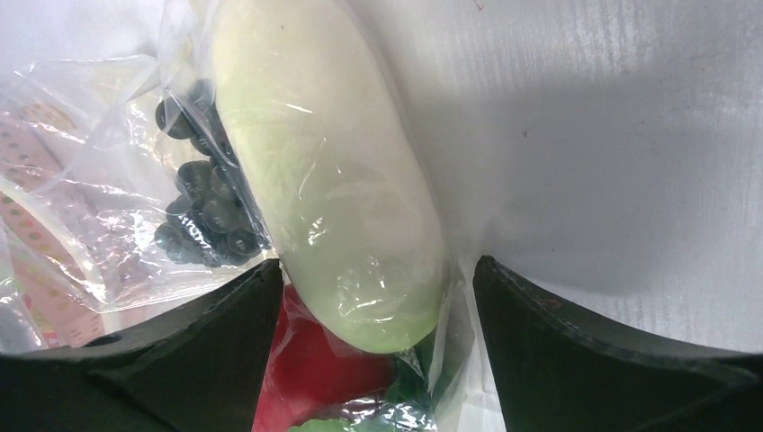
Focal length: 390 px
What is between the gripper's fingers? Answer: The end of a pale, elongated vegetable-like item in clear plastic is between the fingers.
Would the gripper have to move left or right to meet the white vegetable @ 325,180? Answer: To bring the tool in line with the white vegetable @ 325,180, nudge it left.
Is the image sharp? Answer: It is slightly soft, but the main items are clear enough to make out.
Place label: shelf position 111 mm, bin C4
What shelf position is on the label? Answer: 111 mm
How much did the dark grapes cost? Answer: Can't tell from the photo.
